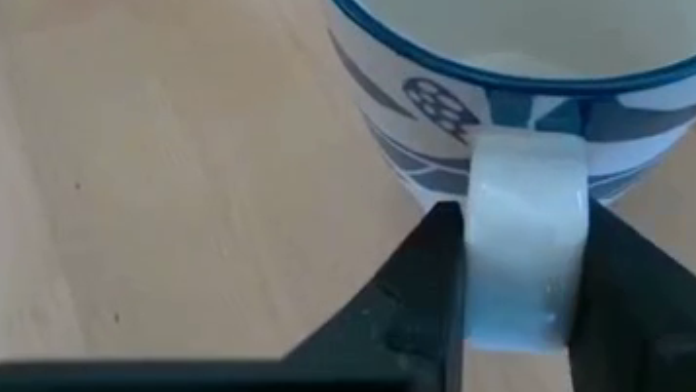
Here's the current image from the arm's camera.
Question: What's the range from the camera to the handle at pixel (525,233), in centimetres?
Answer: 8.6 cm

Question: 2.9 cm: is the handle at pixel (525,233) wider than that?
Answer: No

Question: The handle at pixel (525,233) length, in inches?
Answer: 1.2 in

